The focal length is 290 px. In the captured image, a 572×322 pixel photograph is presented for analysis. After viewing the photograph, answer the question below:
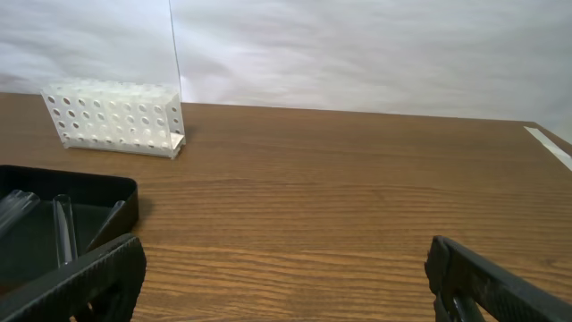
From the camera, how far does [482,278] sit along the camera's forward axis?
72mm

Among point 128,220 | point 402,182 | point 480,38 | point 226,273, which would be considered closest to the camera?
point 226,273

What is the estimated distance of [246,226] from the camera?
337 millimetres

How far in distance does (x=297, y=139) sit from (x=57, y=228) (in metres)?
0.353

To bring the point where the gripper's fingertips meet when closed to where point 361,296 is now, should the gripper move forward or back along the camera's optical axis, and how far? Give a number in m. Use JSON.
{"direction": "forward", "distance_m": 0.171}

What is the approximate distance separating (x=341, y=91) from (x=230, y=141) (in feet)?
0.860

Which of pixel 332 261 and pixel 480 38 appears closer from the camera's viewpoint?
pixel 332 261

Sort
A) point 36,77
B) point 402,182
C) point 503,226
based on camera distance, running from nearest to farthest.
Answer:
1. point 503,226
2. point 402,182
3. point 36,77

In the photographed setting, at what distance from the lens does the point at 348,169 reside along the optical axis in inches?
17.57

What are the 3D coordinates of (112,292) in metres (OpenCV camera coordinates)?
(-0.050, 0.037, 0.083)

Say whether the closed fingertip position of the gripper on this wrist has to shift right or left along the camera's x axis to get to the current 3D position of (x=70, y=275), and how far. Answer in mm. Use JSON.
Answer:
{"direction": "left", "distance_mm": 52}

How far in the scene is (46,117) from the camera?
1.760 ft

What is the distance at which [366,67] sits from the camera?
0.577 meters

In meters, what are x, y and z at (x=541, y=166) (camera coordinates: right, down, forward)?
(0.428, 0.005, 0.486)

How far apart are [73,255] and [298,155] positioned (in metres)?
0.315

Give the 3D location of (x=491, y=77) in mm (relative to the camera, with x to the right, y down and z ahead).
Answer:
(415, -174, 585)

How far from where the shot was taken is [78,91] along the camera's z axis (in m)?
0.422

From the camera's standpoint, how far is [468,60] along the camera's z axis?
0.567 metres

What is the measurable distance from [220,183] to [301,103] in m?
0.297

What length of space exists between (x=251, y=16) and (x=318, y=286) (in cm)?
47.0

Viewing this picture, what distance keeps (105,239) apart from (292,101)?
1.444 ft

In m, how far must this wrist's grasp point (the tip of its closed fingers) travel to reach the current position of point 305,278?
0.202

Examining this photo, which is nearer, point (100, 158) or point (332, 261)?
point (332, 261)

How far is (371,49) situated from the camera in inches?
21.97

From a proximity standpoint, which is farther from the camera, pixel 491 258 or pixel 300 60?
pixel 300 60

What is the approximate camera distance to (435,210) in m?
0.377

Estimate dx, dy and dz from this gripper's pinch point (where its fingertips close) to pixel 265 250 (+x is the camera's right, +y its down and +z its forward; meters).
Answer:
(-0.020, 0.061, 0.210)
